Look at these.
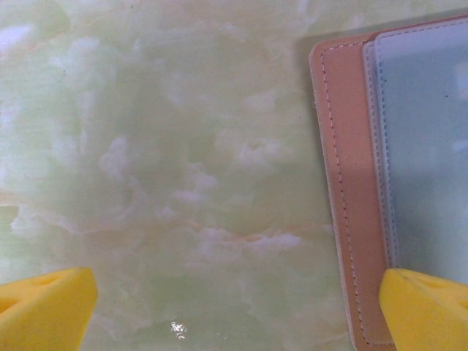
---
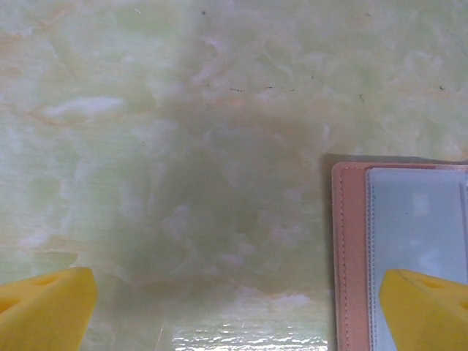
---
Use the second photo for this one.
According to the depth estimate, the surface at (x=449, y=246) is 0.142 metres from the camera.
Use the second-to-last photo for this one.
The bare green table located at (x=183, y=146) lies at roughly 0.101 metres from the camera.
